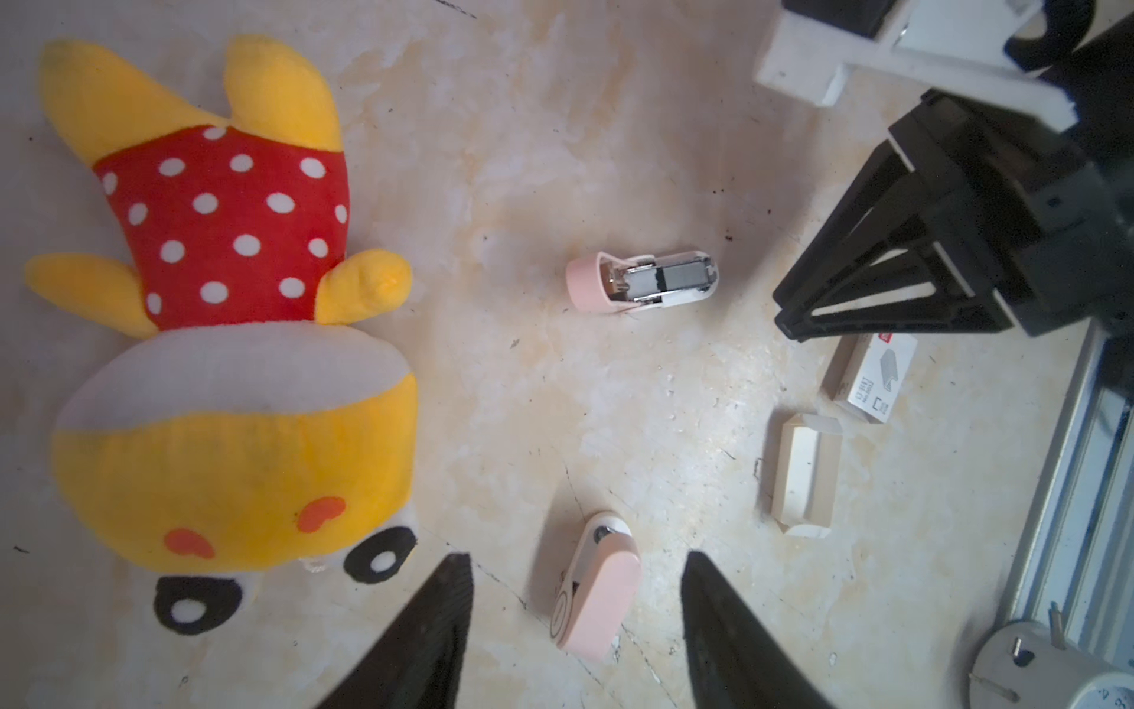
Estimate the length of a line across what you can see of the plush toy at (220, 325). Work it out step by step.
True span ≈ 19.0 cm
Edges: (211, 114), (233, 613)
Span in the image = √((233 - 211)² + (613 - 114)²) = 499 px
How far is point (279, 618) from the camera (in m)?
0.207
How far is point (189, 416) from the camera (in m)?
0.132
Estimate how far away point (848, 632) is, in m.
0.254
